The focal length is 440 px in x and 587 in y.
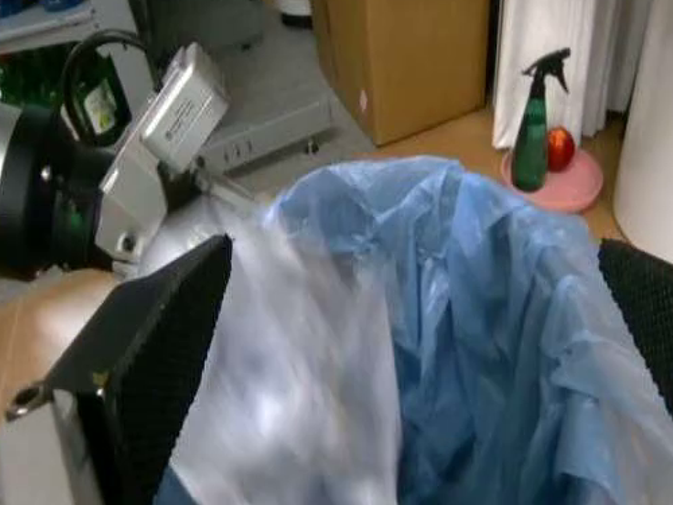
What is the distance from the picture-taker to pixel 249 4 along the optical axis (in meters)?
1.849

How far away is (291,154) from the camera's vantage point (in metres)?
1.105

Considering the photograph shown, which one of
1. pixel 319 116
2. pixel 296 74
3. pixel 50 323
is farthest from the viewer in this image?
pixel 296 74

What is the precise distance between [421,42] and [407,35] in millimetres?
43

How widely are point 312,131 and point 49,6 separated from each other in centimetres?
57.0

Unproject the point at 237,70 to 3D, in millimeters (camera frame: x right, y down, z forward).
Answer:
(-326, -454, 1467)

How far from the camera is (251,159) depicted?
3.571 ft

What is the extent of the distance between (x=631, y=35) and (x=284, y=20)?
47.10 inches

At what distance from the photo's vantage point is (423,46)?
100.0cm

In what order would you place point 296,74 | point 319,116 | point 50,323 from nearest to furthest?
point 50,323 → point 319,116 → point 296,74

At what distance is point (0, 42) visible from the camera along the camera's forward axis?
850mm

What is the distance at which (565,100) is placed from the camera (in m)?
0.878

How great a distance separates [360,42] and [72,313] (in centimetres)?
72.8

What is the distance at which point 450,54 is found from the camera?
1.036 meters

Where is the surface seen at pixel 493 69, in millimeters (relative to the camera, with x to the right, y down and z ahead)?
(424, -370, 1136)

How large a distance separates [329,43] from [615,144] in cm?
77.6

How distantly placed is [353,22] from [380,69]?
0.366 ft

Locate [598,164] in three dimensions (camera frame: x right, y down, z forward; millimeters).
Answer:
(598, -150, 943)

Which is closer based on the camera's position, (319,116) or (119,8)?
(119,8)

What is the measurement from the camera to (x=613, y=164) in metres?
0.937

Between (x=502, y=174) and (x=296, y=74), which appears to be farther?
(x=296, y=74)

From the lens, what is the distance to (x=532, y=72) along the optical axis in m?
0.809

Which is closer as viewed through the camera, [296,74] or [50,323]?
[50,323]
